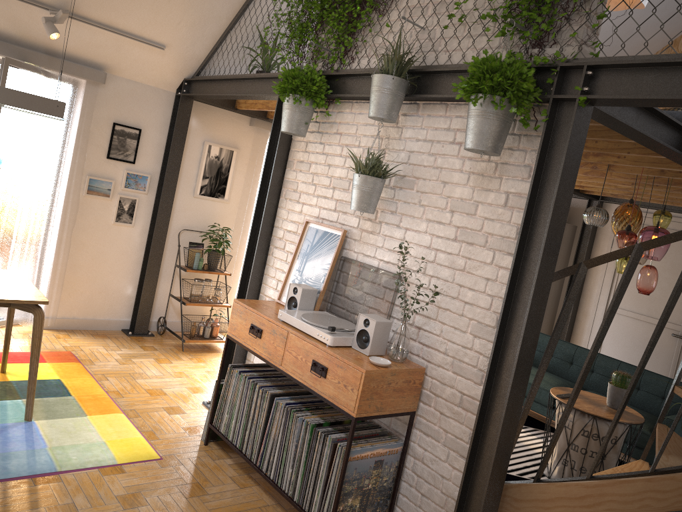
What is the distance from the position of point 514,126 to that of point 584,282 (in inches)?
204

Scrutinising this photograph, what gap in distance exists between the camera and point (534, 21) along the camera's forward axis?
8.98 feet

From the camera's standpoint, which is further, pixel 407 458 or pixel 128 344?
pixel 128 344

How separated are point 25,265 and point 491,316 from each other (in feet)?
13.7

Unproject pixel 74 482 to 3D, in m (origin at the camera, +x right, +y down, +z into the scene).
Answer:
(-1.38, 1.30, 3.05)

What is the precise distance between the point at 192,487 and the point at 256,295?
1446 mm

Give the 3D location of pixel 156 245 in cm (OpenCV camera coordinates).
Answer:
(-178, 14, 568)

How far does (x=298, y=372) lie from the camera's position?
123 inches

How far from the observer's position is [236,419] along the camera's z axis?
354 centimetres

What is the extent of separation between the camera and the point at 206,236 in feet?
19.6

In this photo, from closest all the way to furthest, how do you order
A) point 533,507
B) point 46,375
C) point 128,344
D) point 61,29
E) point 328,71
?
point 533,507 < point 328,71 < point 46,375 < point 61,29 < point 128,344

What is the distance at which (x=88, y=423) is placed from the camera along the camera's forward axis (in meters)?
3.67

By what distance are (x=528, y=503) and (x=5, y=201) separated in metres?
4.46

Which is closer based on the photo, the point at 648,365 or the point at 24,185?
the point at 24,185

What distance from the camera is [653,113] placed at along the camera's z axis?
3.06 meters

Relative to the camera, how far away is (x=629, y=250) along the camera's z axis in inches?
99.9

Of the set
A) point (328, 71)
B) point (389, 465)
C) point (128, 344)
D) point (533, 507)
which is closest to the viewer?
point (533, 507)

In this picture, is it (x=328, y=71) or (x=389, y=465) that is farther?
(x=328, y=71)

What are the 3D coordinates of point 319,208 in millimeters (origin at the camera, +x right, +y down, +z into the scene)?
(-144, -150, 3917)

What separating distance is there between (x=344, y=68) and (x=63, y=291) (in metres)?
3.39

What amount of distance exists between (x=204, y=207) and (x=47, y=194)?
152 centimetres

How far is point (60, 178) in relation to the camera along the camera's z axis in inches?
203

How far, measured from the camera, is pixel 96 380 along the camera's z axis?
14.5 ft
